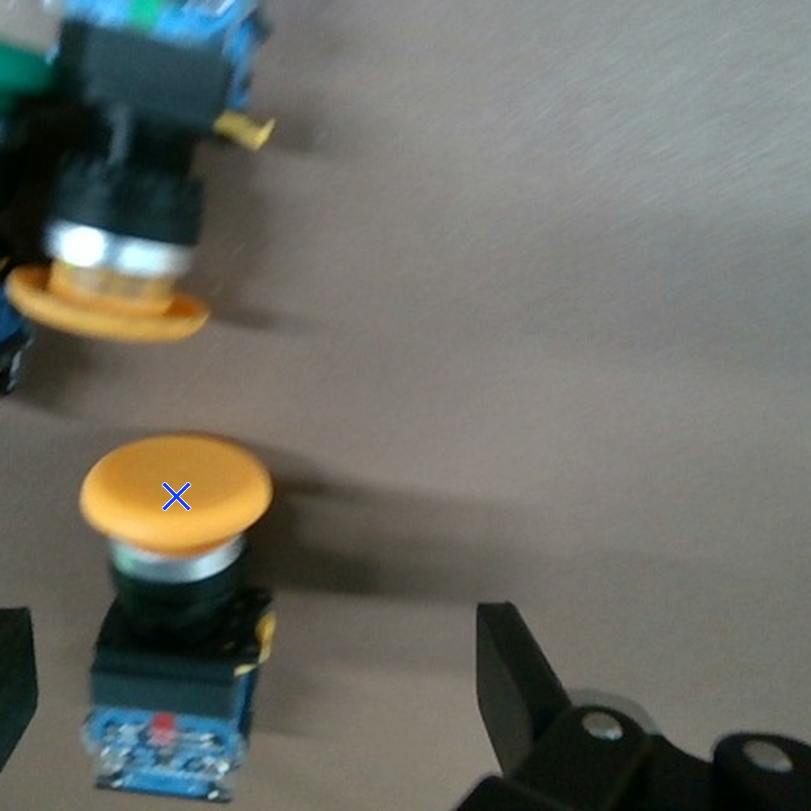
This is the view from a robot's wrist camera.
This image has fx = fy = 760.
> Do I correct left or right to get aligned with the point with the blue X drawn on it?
Left
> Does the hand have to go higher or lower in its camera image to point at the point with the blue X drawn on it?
Up
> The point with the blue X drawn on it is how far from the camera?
Around 6.1 inches
